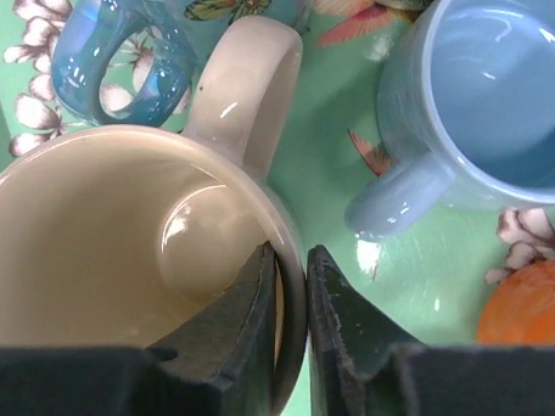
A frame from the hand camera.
Taking depth into account, what's the distance between the spot at pixel (368, 279) and the spot at pixel (437, 72)? [mm] Leave out the unit. 107
Please tell me the depth of the spot at pixel (125, 141) as seen from the camera. [mm] Leave out the unit. 135
Estimate the depth separation of the spot at pixel (368, 279) relative to the spot at pixel (541, 338). [mm] Leave out the unit. 78
How far is the spot at pixel (348, 46) from me, looking through this camera? [mm] Leave out the unit. 260
So is the spot at pixel (519, 6) further from the camera than 400 millimetres, would you say? no
Please compute the straight-line distance between the spot at pixel (125, 141) and the spot at pixel (519, 6). [mm] Leave out the unit. 194
